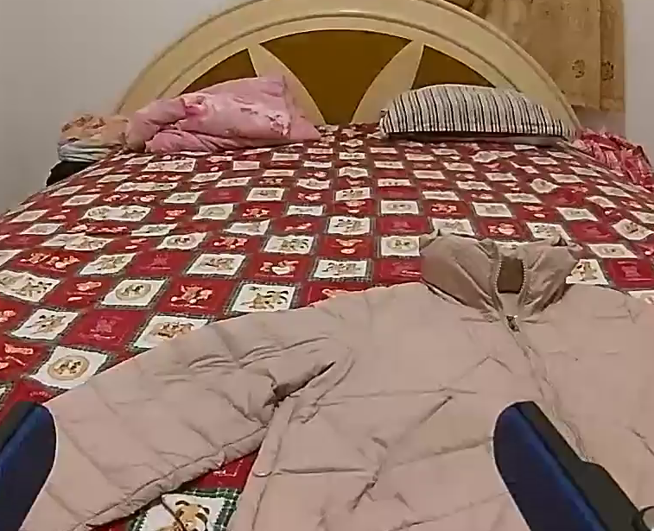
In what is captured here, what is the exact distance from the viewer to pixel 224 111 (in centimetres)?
145.3

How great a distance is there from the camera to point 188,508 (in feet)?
1.061

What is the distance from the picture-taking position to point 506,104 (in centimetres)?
151.8

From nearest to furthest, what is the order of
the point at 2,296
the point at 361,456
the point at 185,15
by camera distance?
the point at 361,456 → the point at 2,296 → the point at 185,15

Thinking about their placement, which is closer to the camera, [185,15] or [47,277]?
[47,277]

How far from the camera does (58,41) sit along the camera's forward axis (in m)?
1.910

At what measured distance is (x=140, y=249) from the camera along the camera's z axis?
29.92 inches

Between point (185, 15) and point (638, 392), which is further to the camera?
point (185, 15)

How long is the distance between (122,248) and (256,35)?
122.4 cm

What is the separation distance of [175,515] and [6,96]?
230.3cm

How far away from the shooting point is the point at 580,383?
0.421m

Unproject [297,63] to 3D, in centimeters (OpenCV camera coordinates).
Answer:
(-9.2, -69.1, 173.4)

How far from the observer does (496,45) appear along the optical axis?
1618mm

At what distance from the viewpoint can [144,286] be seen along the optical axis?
2.128 feet

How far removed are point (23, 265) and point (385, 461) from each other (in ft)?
2.065

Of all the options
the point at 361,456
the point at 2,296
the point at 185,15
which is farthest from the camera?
the point at 185,15

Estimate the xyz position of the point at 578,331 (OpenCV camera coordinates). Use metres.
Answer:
(0.254, 0.067, 0.492)

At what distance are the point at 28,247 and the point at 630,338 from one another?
865 millimetres

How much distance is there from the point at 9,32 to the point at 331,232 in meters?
2.023

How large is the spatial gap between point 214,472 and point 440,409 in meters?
0.178

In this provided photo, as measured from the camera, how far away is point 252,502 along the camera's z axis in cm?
31.4

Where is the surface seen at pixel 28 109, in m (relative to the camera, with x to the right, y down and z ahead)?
(-1.325, -0.702, 2.048)
